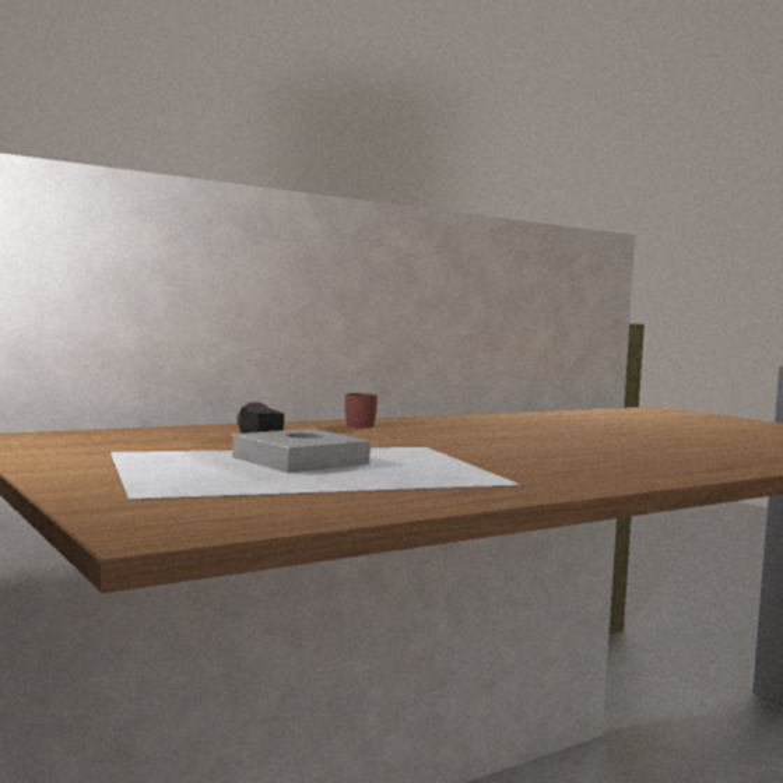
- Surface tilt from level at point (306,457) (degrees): 90
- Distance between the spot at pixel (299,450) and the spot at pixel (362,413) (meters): 0.452
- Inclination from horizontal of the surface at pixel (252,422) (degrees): 90
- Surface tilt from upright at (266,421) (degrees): 1
